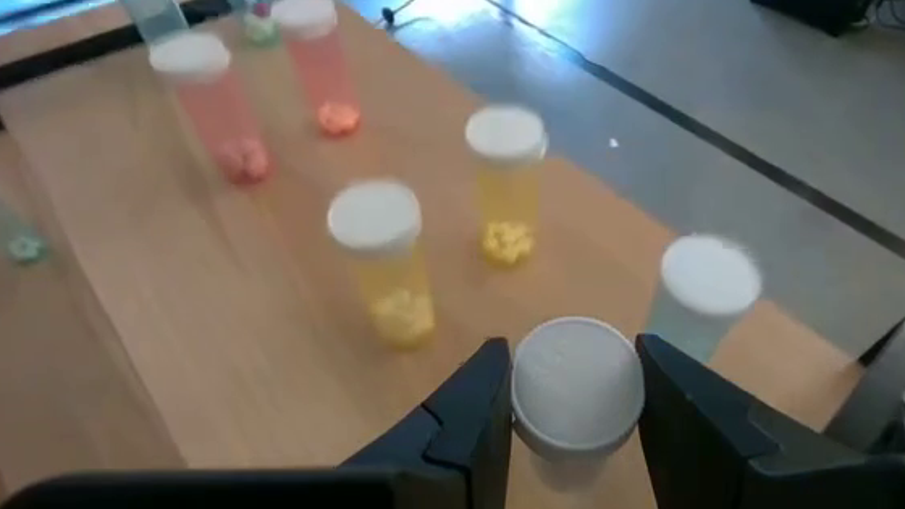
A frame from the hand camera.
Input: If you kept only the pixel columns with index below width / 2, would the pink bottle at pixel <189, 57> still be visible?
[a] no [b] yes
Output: b
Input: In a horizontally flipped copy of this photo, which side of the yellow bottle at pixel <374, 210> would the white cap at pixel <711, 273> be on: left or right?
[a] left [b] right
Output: a
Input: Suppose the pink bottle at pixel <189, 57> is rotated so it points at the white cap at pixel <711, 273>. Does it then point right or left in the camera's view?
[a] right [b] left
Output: a
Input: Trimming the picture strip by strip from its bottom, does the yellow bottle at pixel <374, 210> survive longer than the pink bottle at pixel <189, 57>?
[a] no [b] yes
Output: a
